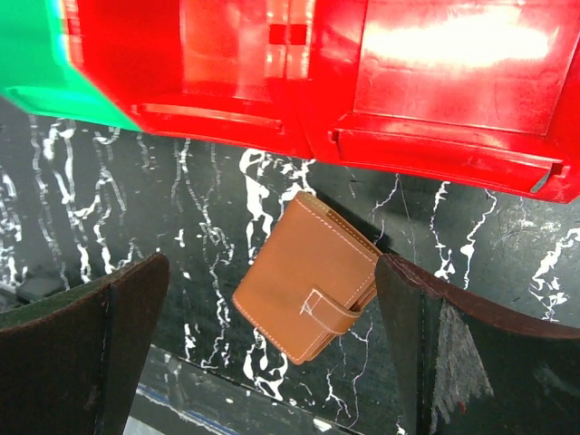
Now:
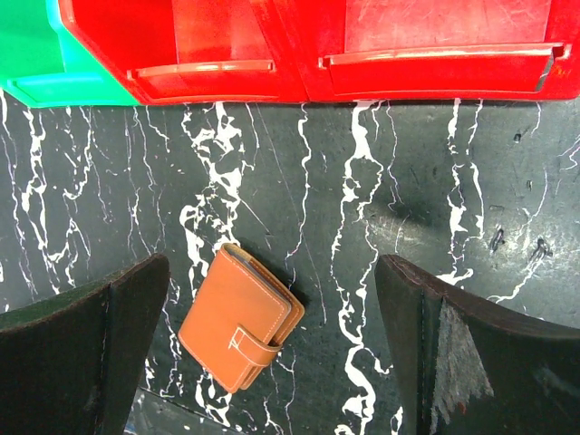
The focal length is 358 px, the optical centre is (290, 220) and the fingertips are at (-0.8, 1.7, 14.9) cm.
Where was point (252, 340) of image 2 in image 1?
[330, 304]
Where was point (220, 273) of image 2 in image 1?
[292, 225]
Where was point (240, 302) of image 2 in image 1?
[318, 260]
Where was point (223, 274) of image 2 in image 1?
[296, 226]
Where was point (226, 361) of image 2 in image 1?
[293, 328]
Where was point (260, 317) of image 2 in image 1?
[343, 277]
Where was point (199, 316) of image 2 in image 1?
[261, 277]
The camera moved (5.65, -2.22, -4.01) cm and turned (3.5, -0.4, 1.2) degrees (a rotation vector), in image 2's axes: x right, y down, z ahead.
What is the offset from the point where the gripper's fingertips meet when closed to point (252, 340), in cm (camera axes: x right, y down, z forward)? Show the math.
In image 1: (330, 304)
Lens distortion: small
Corrected for the turn = (330, 304) rotated by (-3.5, 0.4, -1.2) degrees = (335, 327)
Parallax in x = 335 - 252 = 83 px
Pixels from centre = 335 - 290 = 45 px
Depth = (focal length * move right - pixels from centre * move ahead) / parallax = (358 * 5.65 - 45 * (-4.01)) / 83 = (2022.7 - (-180.45)) / 83 = 2203.15 / 83 = 26.5 cm
Right of the camera = (x - centre x) * depth / focal length = (252 - 290) * 26.5 / 358 = -2.8 cm
Down from the camera = (y - centre y) * depth / focal length = (340 - 220) * 26.5 / 358 = 8.9 cm
Offset = (right, down, depth) - fingertips = (-2.8, 8.9, 26.5) - (-0.8, 1.7, 14.9) = (-2.0, 7.2, 11.6) cm
Between the fingers? no
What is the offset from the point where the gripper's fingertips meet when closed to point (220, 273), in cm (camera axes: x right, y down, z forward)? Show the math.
In image 1: (292, 225)
Lens distortion: small
Corrected for the turn = (292, 225) rotated by (-3.5, 0.4, -1.2) degrees = (295, 247)
Parallax in x = 295 - 220 = 75 px
Pixels from centre = 295 - 290 = 5 px
Depth = (focal length * move right - pixels from centre * move ahead) / parallax = (358 * 5.65 - 5 * (-4.01)) / 75 = (2022.7 - (-20.05)) / 75 = 2042.75 / 75 = 27.2 cm
Right of the camera = (x - centre x) * depth / focal length = (220 - 290) * 27.2 / 358 = -5.3 cm
Down from the camera = (y - centre y) * depth / focal length = (273 - 220) * 27.2 / 358 = 4.0 cm
Offset = (right, down, depth) - fingertips = (-5.3, 4.0, 27.2) - (-0.8, 1.7, 14.9) = (-4.5, 2.3, 12.3) cm
Between the fingers? no
